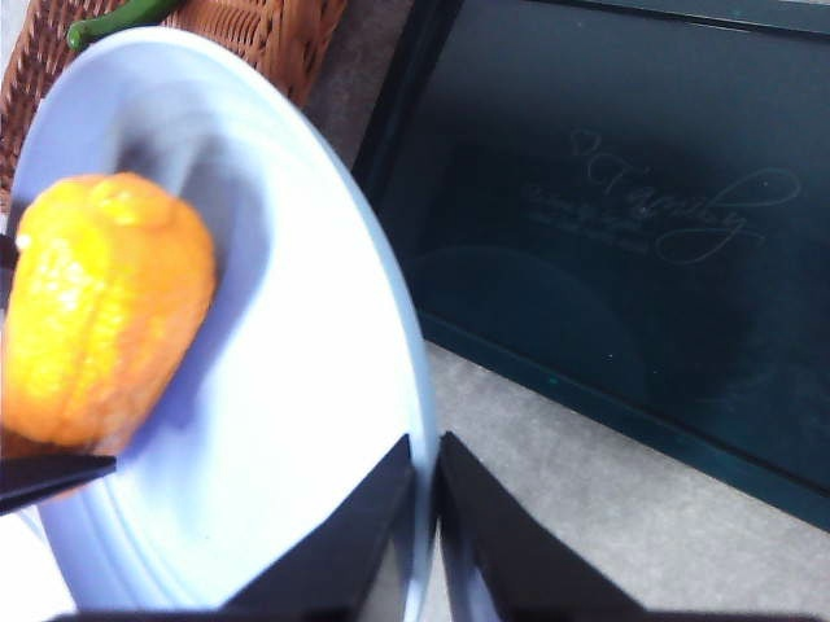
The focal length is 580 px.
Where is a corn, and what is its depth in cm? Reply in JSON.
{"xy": [104, 311], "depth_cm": 14.0}
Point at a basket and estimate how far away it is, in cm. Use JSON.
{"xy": [260, 33], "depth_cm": 24.5}
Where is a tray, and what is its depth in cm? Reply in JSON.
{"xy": [624, 209], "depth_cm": 22.5}
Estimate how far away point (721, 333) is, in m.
0.20
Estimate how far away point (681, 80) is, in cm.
21.9
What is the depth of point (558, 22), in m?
0.24
